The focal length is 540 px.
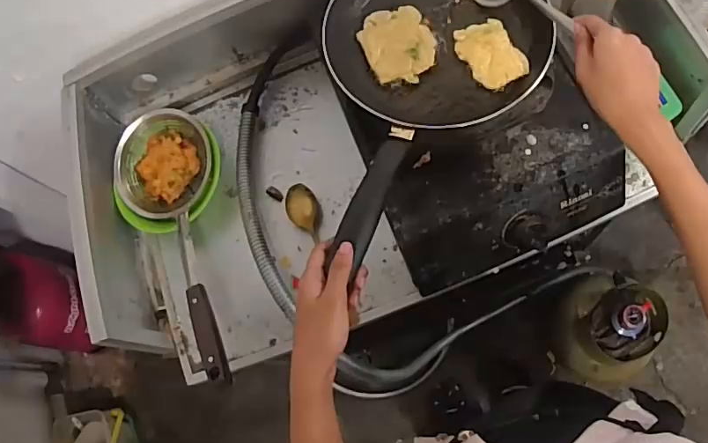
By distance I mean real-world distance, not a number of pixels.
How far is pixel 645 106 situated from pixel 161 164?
0.615 metres

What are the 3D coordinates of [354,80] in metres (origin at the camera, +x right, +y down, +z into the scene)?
(-0.001, -0.152, 0.572)

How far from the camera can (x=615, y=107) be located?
15.03 inches

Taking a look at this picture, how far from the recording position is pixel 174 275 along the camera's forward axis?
0.740 meters

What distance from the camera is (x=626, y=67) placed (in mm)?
384

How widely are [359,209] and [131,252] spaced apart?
408 millimetres

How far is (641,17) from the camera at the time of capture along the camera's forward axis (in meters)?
0.621

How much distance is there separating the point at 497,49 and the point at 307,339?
369 millimetres

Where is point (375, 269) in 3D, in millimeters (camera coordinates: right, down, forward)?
(26, 60, 678)

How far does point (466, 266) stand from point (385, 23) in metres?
0.296

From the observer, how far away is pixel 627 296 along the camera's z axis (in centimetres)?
101.3

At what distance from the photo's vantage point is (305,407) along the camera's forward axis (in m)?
0.401

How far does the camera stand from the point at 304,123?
75.4cm

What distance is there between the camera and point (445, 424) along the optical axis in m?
1.272

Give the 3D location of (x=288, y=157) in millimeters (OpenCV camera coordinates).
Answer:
(-91, -86, 742)

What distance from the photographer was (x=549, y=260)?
3.710ft

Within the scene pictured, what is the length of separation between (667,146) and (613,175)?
21.3cm

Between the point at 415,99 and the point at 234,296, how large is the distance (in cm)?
35.0
